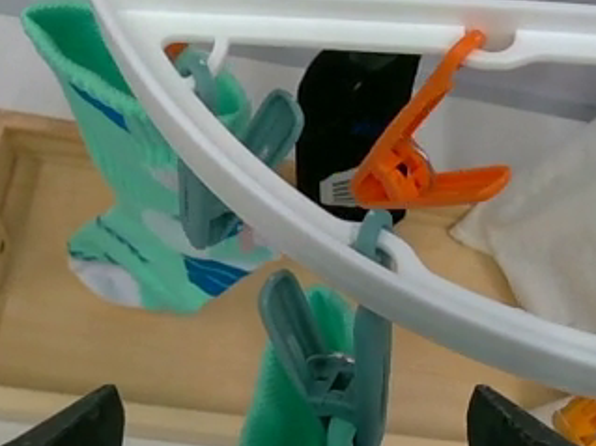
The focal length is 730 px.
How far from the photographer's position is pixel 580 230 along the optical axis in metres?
0.57

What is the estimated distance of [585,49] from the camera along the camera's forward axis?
0.17 metres

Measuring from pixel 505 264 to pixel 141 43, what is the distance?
533 millimetres

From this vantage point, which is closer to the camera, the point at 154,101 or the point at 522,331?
the point at 522,331

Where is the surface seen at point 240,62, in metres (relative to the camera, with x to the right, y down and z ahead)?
(-0.056, -0.153, 0.727)

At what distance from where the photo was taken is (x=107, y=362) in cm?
56.6

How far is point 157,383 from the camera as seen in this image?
0.57 metres

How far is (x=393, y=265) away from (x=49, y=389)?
479 millimetres

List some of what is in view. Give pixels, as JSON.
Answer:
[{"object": "teal plastic peg", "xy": [322, 351]}]

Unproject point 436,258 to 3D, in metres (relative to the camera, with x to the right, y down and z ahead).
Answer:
(0.125, 0.033, 0.659)

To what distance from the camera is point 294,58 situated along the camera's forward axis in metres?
0.74

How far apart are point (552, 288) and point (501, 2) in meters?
0.48

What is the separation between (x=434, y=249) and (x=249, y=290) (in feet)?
0.57

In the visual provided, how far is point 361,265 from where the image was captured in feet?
0.42

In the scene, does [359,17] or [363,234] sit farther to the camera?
[359,17]

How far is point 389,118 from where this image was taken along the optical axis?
0.53 meters

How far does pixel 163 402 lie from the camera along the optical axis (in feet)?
1.84

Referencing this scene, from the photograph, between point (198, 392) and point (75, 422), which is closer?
point (75, 422)
